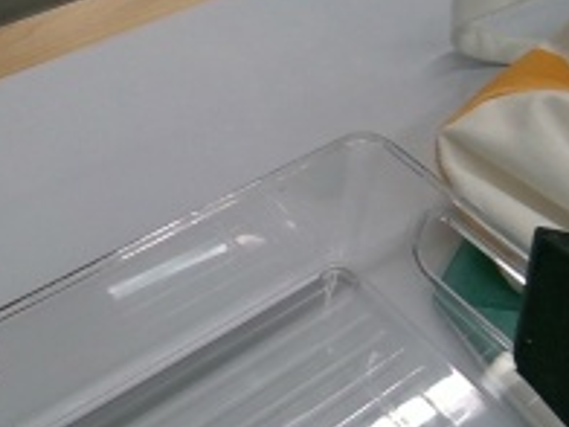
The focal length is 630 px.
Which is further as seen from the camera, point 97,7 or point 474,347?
point 97,7

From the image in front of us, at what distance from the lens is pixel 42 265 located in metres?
0.276

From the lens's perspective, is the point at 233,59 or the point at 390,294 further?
the point at 233,59

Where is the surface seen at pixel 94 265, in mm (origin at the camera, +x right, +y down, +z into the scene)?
(-86, 24, 274)

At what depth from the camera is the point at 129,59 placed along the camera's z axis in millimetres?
392

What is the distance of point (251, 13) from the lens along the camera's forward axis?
43.6cm

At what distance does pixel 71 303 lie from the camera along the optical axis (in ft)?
0.862

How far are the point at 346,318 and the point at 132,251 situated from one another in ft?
0.325

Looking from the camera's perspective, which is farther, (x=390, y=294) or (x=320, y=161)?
(x=390, y=294)

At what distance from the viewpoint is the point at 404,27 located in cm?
43.0

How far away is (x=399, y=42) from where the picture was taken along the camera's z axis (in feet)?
1.374

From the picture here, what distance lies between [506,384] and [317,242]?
0.316 feet

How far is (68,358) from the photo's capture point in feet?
0.800

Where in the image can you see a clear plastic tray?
[265,312]

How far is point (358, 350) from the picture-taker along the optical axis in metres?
0.259

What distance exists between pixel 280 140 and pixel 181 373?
0.149 m

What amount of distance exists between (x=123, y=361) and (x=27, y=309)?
0.164ft

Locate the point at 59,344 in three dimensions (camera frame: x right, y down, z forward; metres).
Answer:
(-0.093, 0.054, 0.249)
